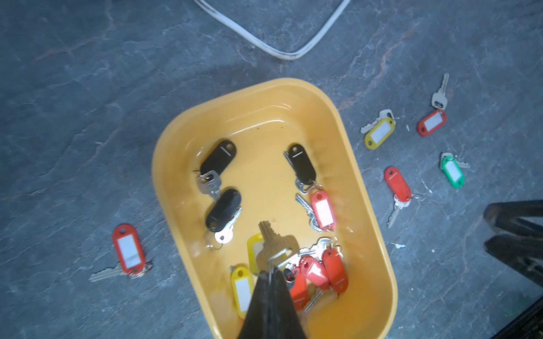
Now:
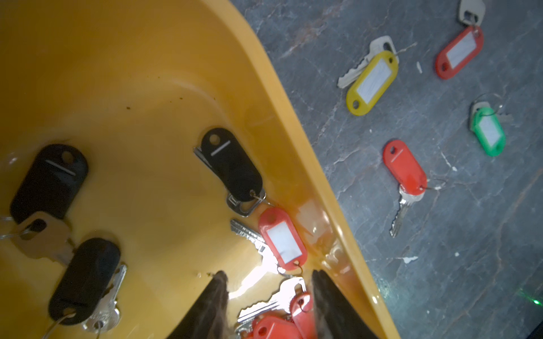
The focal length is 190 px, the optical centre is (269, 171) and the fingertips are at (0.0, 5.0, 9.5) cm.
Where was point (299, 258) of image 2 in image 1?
[331, 224]
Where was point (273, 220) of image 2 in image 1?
[320, 198]
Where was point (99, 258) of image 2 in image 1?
[232, 200]
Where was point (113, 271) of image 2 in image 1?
[236, 209]
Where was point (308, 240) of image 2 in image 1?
[338, 212]
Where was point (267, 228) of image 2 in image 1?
[315, 202]
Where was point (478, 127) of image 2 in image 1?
[445, 167]
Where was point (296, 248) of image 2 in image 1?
[330, 218]
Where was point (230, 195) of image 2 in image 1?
[298, 180]
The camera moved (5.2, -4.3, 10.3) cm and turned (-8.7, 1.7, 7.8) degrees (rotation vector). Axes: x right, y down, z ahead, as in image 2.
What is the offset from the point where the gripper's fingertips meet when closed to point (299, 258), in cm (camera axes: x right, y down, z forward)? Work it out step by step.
Same point in image 1: (331, 224)
Lens distortion: small
With the camera's turn undone = (331, 224) rotated by (8.7, -1.7, -7.8) degrees = (328, 186)
Disparity in y = 186 - 258 = -72 px
Pixels from centre = 186 - 171 = 15 px
Depth = (focal length * move down - pixels from centre * move ahead) / disparity = (190 * (-4.3) - 15 * 10.3) / (-72) = (-817 - 154.5) / (-72) = -971.5 / (-72) = 13.5 cm
Right of the camera: about 2.1 cm
Down from the camera: about 5.8 cm
From the fingertips = (right, down, depth) - fingertips = (2.1, 5.8, 13.5) - (0.0, 5.0, 9.5) = (2.1, 0.8, 4.0) cm
Between the fingers? no
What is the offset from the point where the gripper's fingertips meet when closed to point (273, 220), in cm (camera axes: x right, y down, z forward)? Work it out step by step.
Same point in image 1: (320, 198)
Lens distortion: small
With the camera's turn undone = (320, 198) rotated by (8.7, -1.7, -7.8) degrees = (315, 162)
Disparity in y = 162 - 220 = -58 px
Pixels from centre = 162 - 171 = -9 px
Depth = (focal length * move down - pixels from centre * move ahead) / disparity = (190 * (-4.3) - (-9) * 10.3) / (-58) = (-817 - (-92.7)) / (-58) = -724.3 / (-58) = 12.5 cm
Right of the camera: about 0.3 cm
Down from the camera: about 3.0 cm
From the fingertips = (right, down, depth) - fingertips = (0.3, 3.0, 12.5) - (0.0, 5.0, 9.5) = (0.3, -2.0, 3.0) cm
Between the fingers? no
